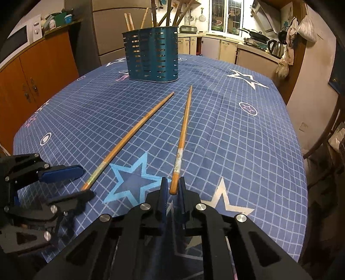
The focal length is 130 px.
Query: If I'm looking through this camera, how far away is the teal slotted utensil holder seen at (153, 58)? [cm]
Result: 24.9
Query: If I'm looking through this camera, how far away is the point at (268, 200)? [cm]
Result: 11.0
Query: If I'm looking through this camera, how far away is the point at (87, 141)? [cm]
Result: 17.4
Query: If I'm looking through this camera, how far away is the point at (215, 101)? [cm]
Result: 23.2
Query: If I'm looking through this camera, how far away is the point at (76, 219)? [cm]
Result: 9.9
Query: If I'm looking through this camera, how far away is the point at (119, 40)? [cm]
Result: 66.0
